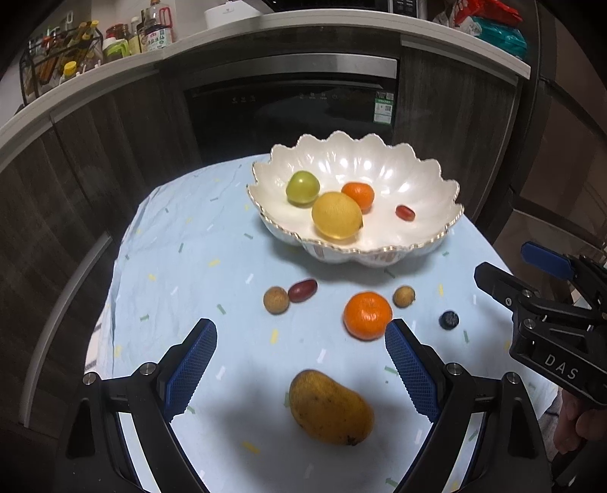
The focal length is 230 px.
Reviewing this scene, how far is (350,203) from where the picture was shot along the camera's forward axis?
0.837 ft

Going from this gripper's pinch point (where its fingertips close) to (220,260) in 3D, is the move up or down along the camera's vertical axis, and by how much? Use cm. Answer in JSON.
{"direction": "up", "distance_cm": 3.1}

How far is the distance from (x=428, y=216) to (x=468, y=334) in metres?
0.167

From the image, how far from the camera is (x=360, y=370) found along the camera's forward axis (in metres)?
0.188

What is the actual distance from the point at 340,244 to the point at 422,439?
233 millimetres

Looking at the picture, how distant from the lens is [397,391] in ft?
0.560

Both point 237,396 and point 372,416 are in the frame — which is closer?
point 372,416

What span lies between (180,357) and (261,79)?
61.8 cm

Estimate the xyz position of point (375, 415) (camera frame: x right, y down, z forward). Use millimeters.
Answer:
(64, 135, 158)

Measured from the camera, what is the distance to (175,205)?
1.199 feet

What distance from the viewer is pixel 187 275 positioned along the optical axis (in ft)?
0.876

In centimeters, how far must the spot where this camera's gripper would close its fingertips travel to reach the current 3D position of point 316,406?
7.5

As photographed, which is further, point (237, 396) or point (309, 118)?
point (309, 118)

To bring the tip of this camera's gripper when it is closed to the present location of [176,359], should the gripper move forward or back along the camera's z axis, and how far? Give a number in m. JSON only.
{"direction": "back", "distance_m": 0.057}

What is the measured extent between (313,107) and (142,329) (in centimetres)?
57.6

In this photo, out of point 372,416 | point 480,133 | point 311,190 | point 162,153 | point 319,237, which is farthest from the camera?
point 162,153

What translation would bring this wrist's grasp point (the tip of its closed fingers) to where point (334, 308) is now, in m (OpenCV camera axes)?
(0.035, 0.017, 0.103)

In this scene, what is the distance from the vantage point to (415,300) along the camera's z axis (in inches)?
9.00

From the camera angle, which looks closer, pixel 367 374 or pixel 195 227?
pixel 367 374

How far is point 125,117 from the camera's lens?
1.250 ft

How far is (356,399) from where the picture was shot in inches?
5.77

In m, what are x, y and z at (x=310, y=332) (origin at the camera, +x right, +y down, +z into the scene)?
(0.010, 0.072, 0.217)

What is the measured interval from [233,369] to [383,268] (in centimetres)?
19.6

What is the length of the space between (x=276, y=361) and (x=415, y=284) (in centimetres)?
17.1

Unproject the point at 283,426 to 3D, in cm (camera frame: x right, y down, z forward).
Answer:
(-1.5, 14.1, 15.7)

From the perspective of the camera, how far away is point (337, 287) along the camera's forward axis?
9.85 inches

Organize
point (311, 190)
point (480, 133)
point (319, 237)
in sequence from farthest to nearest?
point (480, 133) → point (311, 190) → point (319, 237)
